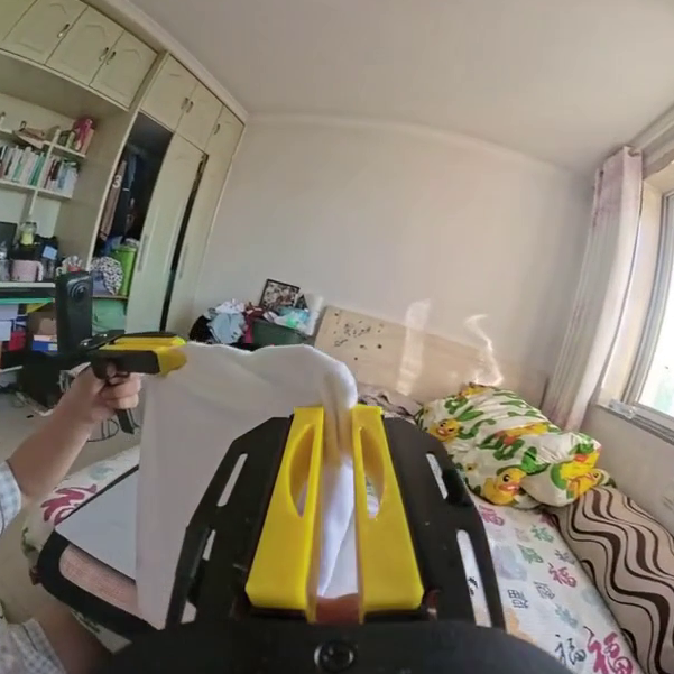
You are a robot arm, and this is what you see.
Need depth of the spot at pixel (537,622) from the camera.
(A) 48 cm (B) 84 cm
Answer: (A) 48 cm
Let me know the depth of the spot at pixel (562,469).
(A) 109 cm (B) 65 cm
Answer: (A) 109 cm
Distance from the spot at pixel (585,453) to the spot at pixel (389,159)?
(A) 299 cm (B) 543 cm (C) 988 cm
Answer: (A) 299 cm
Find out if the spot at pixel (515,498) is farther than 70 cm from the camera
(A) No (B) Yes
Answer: (B) Yes
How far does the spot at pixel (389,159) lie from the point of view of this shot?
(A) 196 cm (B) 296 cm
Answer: (B) 296 cm
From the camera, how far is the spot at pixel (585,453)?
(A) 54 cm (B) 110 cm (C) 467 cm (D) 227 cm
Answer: (B) 110 cm
